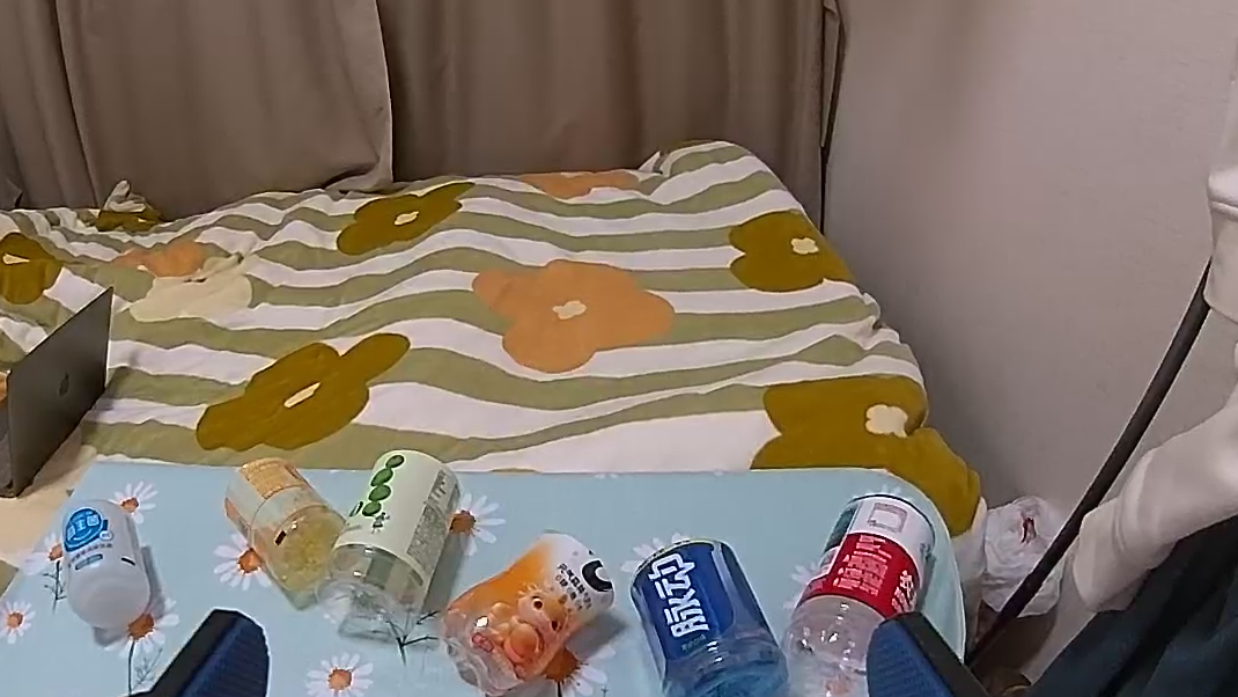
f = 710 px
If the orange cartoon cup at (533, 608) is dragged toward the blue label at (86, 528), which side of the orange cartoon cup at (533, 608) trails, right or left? Right.
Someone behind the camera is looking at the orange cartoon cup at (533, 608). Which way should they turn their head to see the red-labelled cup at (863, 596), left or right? Right.
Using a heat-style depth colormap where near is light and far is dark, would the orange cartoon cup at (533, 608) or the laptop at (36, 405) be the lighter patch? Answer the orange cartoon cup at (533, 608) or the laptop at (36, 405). The orange cartoon cup.
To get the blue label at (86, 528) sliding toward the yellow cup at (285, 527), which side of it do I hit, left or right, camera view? Left.
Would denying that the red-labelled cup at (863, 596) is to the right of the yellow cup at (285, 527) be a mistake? Yes.
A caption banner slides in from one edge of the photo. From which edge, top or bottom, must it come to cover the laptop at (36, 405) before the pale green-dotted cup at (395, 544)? Top.
